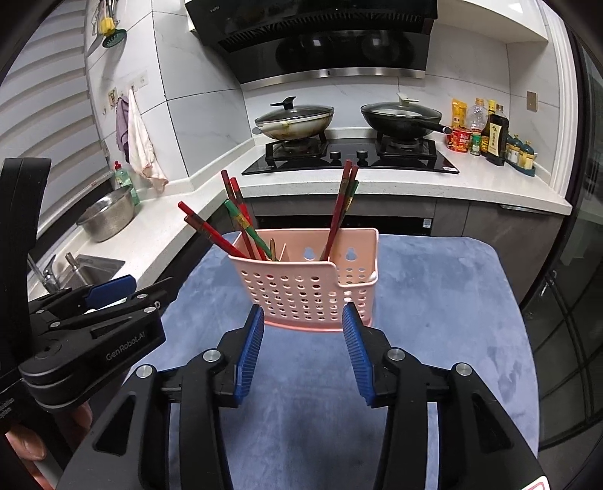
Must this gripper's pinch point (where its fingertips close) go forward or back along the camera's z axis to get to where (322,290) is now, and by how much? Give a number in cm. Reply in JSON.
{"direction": "forward", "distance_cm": 15.8}

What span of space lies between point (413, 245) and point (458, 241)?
0.12 m

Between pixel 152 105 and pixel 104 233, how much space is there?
0.48 m

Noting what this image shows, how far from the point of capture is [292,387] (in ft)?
0.93

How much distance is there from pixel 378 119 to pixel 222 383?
34.41 inches

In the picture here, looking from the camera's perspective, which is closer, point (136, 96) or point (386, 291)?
point (386, 291)

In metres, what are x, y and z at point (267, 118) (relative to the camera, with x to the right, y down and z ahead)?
(-0.138, -0.525, 0.795)

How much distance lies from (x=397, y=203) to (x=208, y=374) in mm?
685

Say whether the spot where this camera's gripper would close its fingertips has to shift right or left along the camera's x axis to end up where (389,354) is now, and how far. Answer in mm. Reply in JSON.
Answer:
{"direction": "right", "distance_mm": 31}

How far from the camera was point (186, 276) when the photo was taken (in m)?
0.58

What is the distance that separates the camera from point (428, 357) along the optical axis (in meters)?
0.28

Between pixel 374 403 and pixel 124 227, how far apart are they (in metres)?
0.90

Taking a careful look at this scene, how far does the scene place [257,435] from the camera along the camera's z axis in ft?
0.76

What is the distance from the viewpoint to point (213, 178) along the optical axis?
84.1 centimetres

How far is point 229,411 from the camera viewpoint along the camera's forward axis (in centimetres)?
26.1

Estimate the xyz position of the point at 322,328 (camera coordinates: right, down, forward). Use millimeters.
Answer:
(30, 115, 347)

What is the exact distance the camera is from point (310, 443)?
21.9 centimetres

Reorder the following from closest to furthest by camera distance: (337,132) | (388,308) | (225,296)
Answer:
(388,308)
(225,296)
(337,132)

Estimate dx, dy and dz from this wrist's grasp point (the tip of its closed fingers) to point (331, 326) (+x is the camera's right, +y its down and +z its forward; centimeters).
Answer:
(4.2, 7.3, 21.1)

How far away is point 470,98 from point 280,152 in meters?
1.01

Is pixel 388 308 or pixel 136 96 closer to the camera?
pixel 388 308

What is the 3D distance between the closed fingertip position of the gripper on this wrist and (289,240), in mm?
204

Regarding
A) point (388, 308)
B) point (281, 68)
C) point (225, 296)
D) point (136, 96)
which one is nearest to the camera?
point (388, 308)

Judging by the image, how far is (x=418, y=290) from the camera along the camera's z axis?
376mm

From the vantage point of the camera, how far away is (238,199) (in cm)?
30.7

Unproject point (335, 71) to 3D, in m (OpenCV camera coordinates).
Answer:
(0.145, -0.823, 0.811)

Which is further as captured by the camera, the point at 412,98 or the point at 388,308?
the point at 412,98
